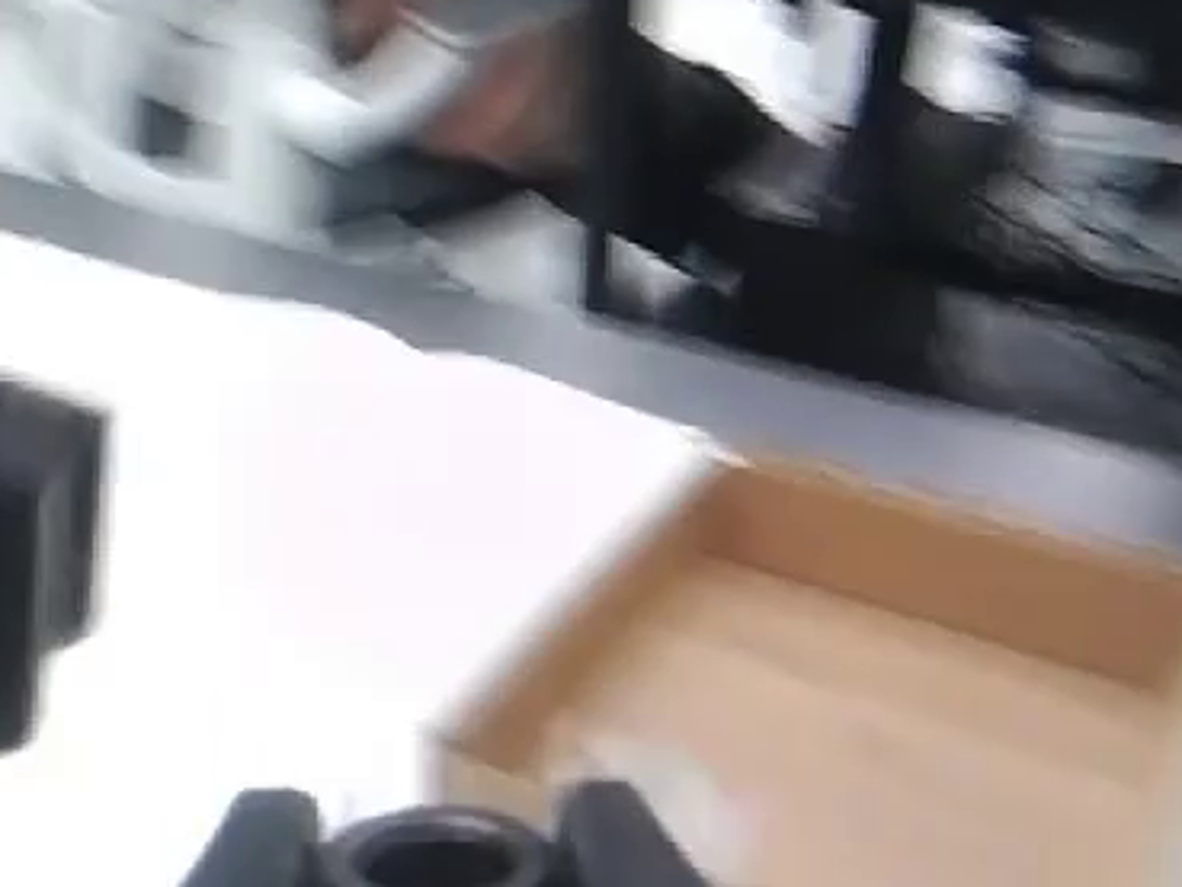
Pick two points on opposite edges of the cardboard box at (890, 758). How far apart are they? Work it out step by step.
Actual span ~ 14.9 cm
Opposite edges: (541, 637), (1174, 857)
Apparent span = sqrt((1174 - 541)**2 + (857 - 637)**2) = 670 px
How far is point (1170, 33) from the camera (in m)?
1.141
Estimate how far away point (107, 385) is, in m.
0.594
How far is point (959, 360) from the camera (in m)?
1.986
